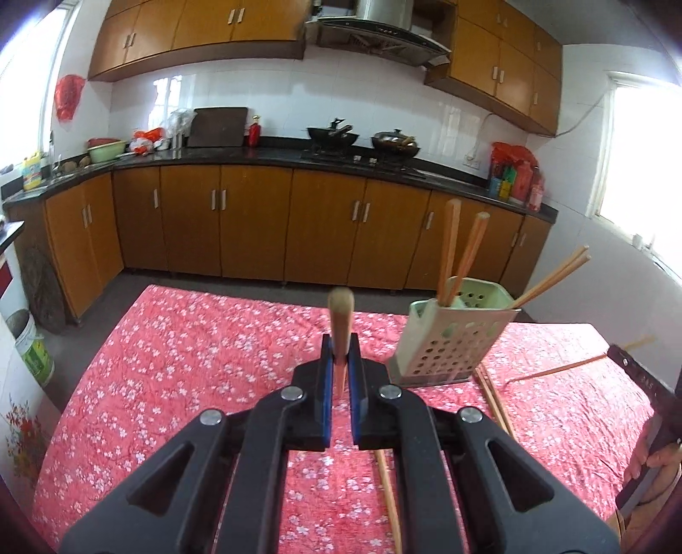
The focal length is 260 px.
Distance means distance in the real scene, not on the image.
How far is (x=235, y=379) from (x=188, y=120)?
1854mm

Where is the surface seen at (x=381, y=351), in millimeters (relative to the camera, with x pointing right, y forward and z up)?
(62, 383, -111)

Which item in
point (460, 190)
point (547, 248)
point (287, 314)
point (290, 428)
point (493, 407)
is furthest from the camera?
point (547, 248)

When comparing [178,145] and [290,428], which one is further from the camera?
[178,145]

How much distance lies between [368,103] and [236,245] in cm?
130.8

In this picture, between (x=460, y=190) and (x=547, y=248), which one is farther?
(x=547, y=248)

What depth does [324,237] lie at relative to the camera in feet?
4.721

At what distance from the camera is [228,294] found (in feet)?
4.686

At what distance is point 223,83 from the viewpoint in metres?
1.329

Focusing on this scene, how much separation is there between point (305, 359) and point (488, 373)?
295mm

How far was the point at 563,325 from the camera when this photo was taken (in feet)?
1.776

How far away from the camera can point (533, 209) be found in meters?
1.541

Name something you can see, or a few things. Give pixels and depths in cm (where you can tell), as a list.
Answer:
- red cloth (179,362): 28.9 cm
- wooden chopstick (341,315)
- pale green perforated utensil holder (452,337): 28.2 cm

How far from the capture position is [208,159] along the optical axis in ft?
3.704

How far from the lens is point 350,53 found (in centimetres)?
132.6

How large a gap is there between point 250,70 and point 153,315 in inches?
71.39

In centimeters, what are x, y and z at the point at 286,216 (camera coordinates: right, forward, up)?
(-28.6, 134.5, 32.7)

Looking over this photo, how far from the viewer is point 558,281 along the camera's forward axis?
0.757ft
